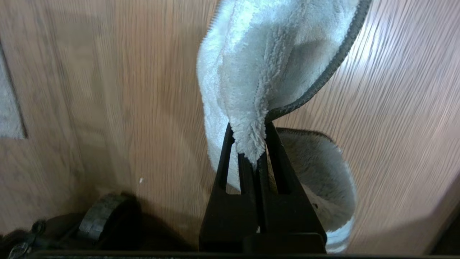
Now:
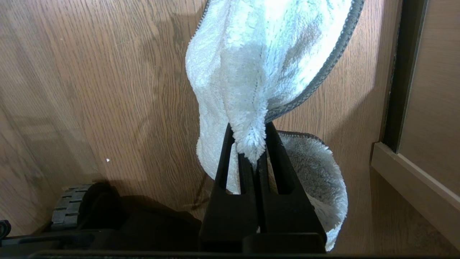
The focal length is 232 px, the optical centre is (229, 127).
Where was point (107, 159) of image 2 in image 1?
[141, 180]
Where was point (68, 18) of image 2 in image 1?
[145, 58]
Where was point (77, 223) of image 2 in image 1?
[99, 239]
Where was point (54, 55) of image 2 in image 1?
[123, 84]
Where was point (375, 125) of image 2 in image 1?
[412, 246]
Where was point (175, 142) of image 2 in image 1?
[205, 188]
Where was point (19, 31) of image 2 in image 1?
[101, 56]
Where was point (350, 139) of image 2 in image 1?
[379, 248]
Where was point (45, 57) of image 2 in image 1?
[115, 82]
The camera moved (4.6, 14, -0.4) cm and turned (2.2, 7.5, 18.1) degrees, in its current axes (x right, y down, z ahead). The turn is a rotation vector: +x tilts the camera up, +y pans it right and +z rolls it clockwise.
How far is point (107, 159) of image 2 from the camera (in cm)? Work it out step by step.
Same point in image 1: (141, 180)
Lens distortion: small
Corrected for the turn = (141, 180) rotated by (-2.2, -7.5, -18.1) degrees = (128, 224)
Disparity in y = 224 − 159 = 65 px
Pixels from centre = 224 − 127 = 97 px
Depth = (focal length × move down − pixels from centre × move ahead) ÷ disparity = (232 × 14 − 97 × (-0.4)) ÷ 65 = (3248 − (-38.8)) ÷ 65 = 3286.8 ÷ 65 = 50.6 cm
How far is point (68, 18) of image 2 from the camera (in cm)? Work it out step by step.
Same point in image 1: (145, 58)
Lens distortion: small
Corrected for the turn = (145, 58) rotated by (-2.2, -7.5, -18.1) degrees = (93, 99)
Disparity in y = 99 − 18 = 81 px
Pixels from centre = 99 − 127 = -28 px
Depth = (focal length × move down − pixels from centre × move ahead) ÷ disparity = (232 × 14 − (-28) × (-0.4)) ÷ 81 = (3248 − 11.2) ÷ 81 = 3236.8 ÷ 81 = 40.0 cm
